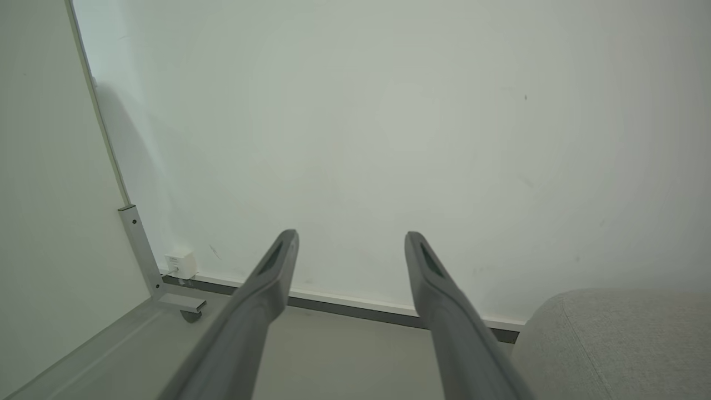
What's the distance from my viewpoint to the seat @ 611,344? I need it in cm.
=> 29.0
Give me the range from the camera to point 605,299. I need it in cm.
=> 35.2
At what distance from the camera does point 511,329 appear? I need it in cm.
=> 68.4
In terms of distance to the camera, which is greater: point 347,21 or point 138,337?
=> point 138,337
